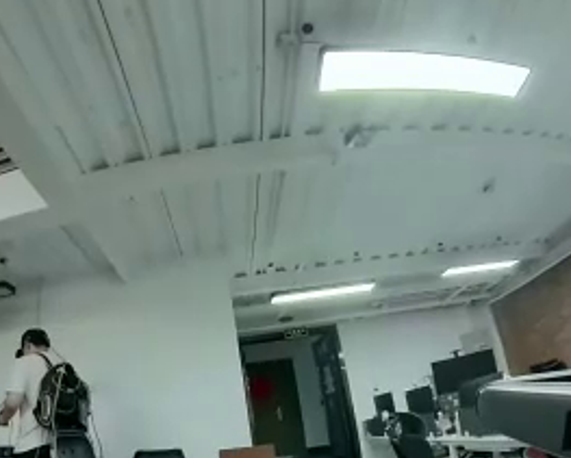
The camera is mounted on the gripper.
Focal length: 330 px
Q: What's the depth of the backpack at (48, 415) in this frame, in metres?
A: Close to 1.284 metres.
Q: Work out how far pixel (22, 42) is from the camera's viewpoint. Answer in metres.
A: 1.207 metres or so.
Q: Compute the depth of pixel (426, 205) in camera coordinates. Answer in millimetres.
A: Somewhere near 3395 millimetres.
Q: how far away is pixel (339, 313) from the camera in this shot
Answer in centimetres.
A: Somewhere near 495.8 centimetres.
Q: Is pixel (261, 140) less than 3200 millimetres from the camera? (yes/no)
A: Yes.
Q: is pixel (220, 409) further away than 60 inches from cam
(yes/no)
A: Yes.
